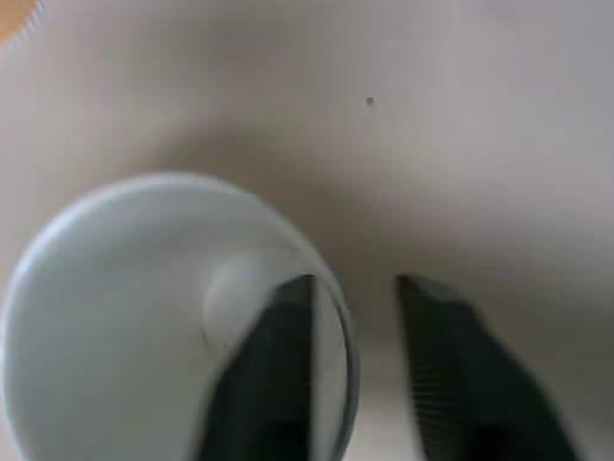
Compared with the point at (454, 330), the point at (16, 383) is farther from the lens by 25 mm.
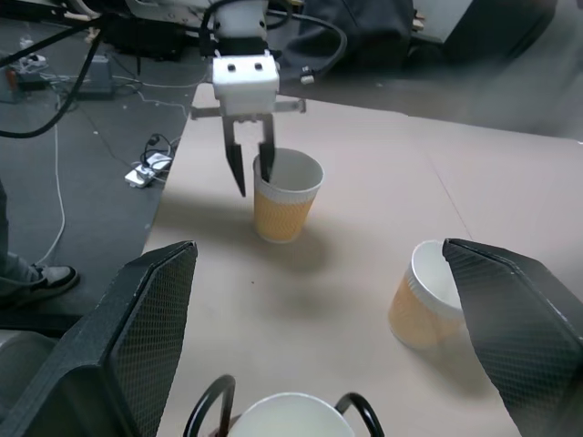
Compared with the point at (479, 328), the point at (262, 83) is farther from the lens by 197 mm.
